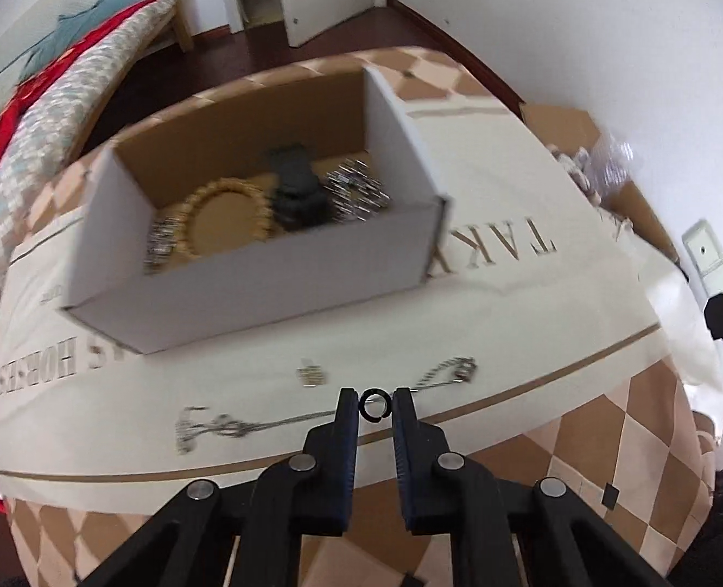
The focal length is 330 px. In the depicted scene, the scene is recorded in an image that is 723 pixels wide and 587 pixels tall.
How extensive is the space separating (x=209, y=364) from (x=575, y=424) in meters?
0.20

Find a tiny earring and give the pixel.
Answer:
[312,375]

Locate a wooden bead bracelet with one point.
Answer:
(227, 216)

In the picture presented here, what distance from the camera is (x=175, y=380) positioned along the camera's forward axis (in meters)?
0.16

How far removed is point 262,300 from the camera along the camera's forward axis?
15.1cm

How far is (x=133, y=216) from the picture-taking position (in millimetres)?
183

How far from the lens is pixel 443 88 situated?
10.73 inches

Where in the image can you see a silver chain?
(273,422)

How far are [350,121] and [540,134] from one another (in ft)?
1.87

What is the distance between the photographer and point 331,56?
1149mm

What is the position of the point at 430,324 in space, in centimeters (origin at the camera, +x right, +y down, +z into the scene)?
(3.6, 1.6, 17.3)

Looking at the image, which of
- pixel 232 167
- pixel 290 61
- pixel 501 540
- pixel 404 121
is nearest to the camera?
pixel 501 540

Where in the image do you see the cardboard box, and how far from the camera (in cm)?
(262, 278), 13.4 cm

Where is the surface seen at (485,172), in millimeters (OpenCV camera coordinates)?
(90, -90, 221)

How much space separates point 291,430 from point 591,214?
25.3 centimetres

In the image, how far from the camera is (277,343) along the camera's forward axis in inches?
6.75

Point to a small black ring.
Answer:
(373, 404)

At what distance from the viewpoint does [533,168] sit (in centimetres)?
22.5

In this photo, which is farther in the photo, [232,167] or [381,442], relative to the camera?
[232,167]

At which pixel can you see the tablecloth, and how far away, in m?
[506, 321], 0.172 m

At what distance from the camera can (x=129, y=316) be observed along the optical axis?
0.13 metres

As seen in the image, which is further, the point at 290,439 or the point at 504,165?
the point at 504,165

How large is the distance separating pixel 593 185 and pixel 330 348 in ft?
2.45
